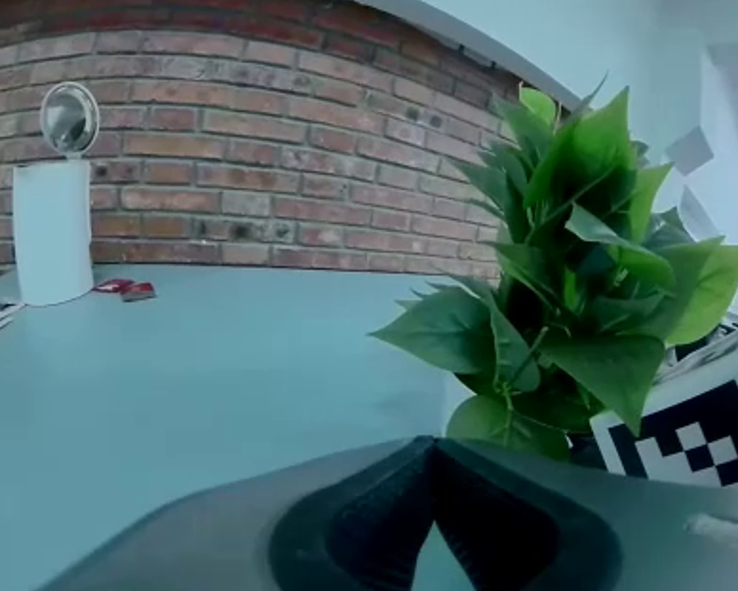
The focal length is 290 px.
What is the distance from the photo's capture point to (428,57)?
2.019ft

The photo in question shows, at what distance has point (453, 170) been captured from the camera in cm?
74.6

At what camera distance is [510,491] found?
56 millimetres

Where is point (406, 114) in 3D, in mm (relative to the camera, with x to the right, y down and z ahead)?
(79, -460, 658)

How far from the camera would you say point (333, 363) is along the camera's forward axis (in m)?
0.34

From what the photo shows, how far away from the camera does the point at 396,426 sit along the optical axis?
248mm

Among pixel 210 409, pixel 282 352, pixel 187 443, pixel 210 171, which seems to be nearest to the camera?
pixel 187 443

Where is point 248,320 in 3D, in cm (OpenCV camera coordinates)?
(-17.7, 3.5, 41.8)

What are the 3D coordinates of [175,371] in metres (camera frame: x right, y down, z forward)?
(-0.207, 0.078, 0.283)

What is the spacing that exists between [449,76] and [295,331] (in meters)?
0.75

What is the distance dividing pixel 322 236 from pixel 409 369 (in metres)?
0.46

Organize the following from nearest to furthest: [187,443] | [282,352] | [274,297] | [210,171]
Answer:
[187,443], [282,352], [274,297], [210,171]

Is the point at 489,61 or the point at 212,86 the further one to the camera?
the point at 489,61

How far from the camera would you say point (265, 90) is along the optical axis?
55.4cm

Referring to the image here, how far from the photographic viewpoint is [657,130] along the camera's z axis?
79.8 centimetres

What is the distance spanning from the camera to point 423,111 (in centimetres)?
66.6

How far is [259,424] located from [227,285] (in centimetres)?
37.1

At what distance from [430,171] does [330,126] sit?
11.27 inches

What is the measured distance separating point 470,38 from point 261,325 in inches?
31.32

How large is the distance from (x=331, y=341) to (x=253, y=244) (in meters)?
0.39

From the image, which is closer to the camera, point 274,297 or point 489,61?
point 274,297

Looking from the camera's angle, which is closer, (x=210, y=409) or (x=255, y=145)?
(x=210, y=409)

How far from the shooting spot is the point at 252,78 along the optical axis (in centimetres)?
53.7
